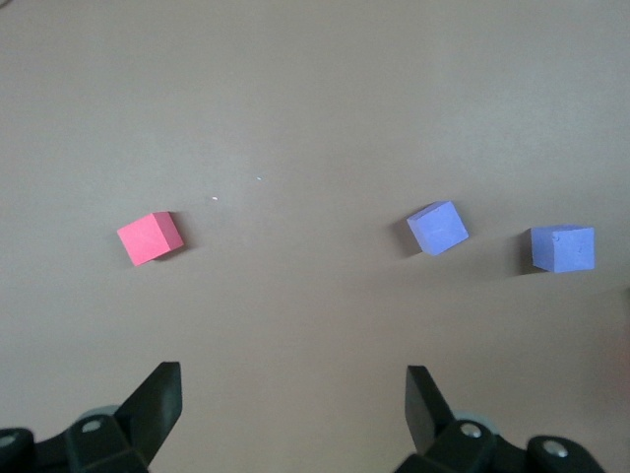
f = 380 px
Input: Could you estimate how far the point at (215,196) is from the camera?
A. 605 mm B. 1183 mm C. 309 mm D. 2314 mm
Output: A.
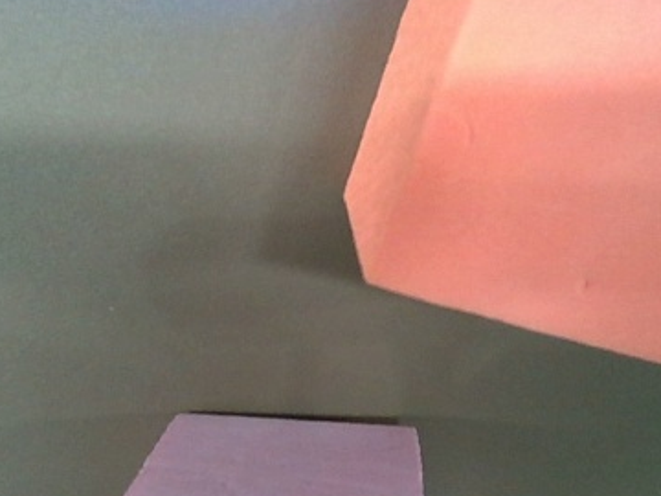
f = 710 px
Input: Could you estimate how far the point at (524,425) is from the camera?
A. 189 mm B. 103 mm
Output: A.
